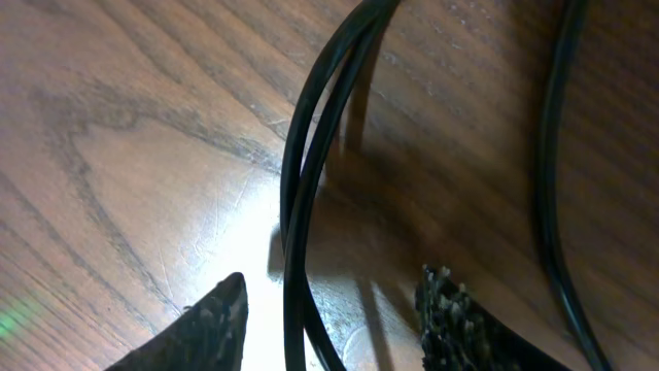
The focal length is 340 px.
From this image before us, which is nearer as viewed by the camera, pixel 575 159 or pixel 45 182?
pixel 575 159

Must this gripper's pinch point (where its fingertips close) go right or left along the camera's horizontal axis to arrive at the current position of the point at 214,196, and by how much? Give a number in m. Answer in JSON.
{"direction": "left", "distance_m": 0.036}

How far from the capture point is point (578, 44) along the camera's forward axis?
8.1 cm

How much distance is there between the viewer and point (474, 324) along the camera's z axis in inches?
2.69

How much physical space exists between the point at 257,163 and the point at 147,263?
5.8cm

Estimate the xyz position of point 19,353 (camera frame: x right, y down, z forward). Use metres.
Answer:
(-0.132, 0.073, 0.143)

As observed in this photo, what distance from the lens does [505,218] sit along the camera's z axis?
0.092 m

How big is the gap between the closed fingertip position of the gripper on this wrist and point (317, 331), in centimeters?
1.6

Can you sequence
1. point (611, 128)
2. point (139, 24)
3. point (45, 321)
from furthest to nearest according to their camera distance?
point (45, 321)
point (139, 24)
point (611, 128)

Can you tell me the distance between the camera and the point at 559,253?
0.294 ft

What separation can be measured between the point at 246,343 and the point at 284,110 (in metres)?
0.082

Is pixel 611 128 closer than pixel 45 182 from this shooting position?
Yes

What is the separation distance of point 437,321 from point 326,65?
0.245 feet

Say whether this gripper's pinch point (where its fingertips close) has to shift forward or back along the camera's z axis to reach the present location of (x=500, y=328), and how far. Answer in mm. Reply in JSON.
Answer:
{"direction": "back", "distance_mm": 28}

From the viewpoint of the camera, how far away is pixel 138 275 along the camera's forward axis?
4.79 inches

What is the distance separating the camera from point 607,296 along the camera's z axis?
0.295 feet

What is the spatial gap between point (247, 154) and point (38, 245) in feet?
0.321

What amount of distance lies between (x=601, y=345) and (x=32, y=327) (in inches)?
8.10

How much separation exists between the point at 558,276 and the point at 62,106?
0.166 metres

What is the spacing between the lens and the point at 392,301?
0.103 meters

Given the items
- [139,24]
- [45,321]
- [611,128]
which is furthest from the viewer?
[45,321]

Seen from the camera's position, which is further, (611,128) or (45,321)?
(45,321)

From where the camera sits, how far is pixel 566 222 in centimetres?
8.9

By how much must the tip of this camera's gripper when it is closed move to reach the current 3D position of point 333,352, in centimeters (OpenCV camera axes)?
(0.2, 1.9, 1.2)

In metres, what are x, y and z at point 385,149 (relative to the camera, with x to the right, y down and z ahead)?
(0.017, -0.010, 0.095)

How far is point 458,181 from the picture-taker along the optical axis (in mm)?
93

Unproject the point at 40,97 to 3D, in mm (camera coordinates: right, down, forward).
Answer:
(-100, -30, 116)
